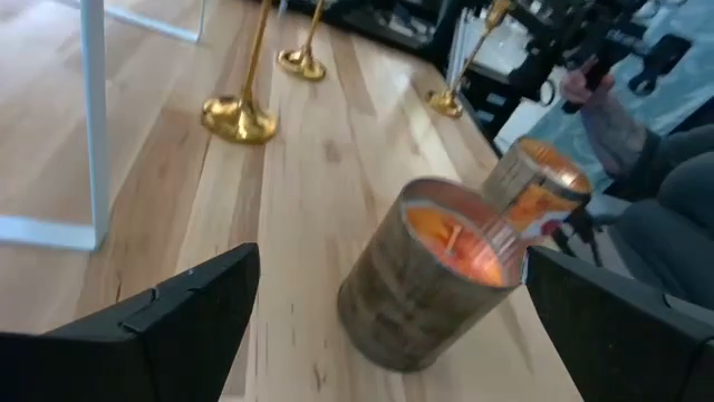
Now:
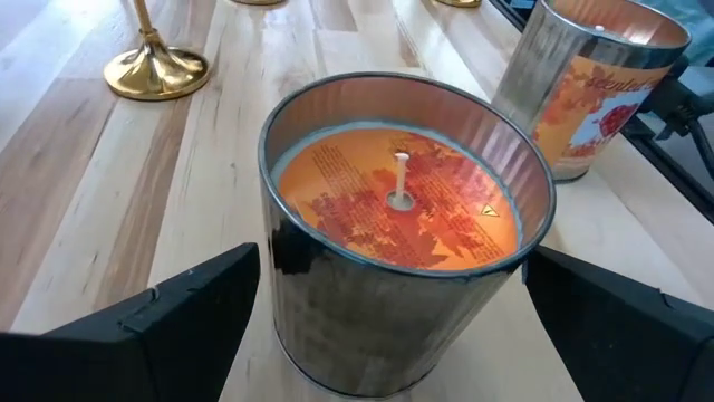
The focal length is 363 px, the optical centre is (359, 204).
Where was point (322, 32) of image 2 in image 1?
[352, 112]
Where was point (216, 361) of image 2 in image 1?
on the gripper
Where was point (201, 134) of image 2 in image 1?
[275, 176]
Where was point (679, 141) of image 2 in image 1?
[582, 246]
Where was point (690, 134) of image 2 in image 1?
[588, 243]
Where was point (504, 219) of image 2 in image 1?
[499, 271]
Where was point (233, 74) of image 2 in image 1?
[292, 133]
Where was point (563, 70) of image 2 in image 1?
[525, 190]
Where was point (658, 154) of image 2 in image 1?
[570, 252]
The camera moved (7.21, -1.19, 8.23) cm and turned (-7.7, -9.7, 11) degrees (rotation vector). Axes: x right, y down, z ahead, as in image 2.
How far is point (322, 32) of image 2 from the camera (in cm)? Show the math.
In image 1: (352, 112)
Lens distortion: small
Without the rotation = (352, 112) rotated by (7.7, 9.7, -11) degrees = (391, 54)
Parallax in x = 391 − 322 = 69 px
Pixels from centre = 391 − 359 = 32 px
Depth = (focal length × move right − pixels from centre × move ahead) / parallax = (363 × 7.21 − 32 × 8.23) / 69 = (2617.23 − 263.36) / 69 = 2353.87 / 69 = 34.1 cm
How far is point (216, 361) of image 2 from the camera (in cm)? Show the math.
In image 1: it moves with the camera, so can't triangulate
Depth ≈ 8.3 cm
